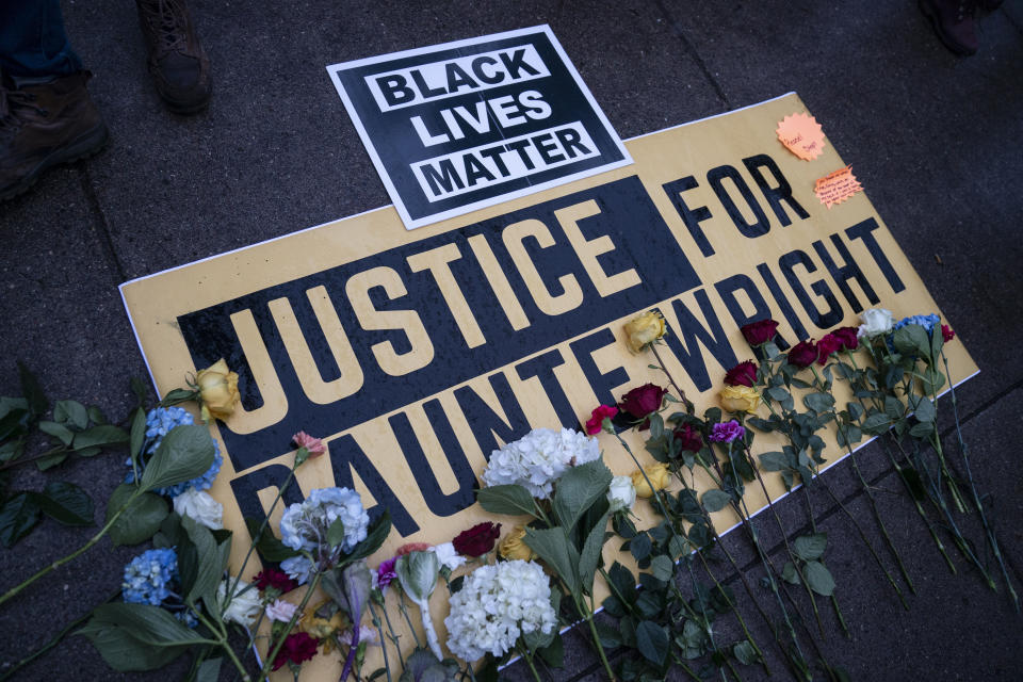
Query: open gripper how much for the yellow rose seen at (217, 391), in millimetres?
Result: 56 millimetres.
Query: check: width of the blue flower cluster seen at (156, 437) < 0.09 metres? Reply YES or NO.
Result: NO.
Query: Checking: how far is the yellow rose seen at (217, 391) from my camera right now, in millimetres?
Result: 1123 millimetres.
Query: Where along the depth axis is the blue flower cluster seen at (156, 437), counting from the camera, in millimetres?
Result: 1091 millimetres.
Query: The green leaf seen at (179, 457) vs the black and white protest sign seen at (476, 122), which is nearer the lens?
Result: The green leaf.
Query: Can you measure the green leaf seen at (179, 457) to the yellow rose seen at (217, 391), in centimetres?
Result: 13.6 centimetres.
